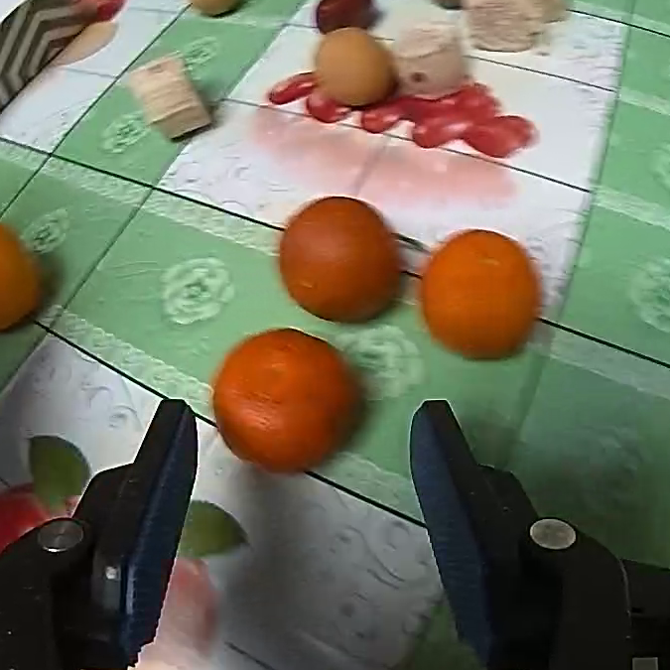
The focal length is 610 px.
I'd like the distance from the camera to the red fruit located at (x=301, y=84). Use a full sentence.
The range from the camera to the red fruit located at (x=301, y=84) is 22.2 cm.

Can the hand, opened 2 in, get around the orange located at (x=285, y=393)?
yes

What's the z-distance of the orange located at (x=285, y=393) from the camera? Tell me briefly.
The depth of the orange located at (x=285, y=393) is 12.7 cm.

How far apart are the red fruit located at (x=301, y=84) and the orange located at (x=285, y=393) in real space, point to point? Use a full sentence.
A string stretched from the red fruit located at (x=301, y=84) to the orange located at (x=285, y=393) would measure 13.4 cm.

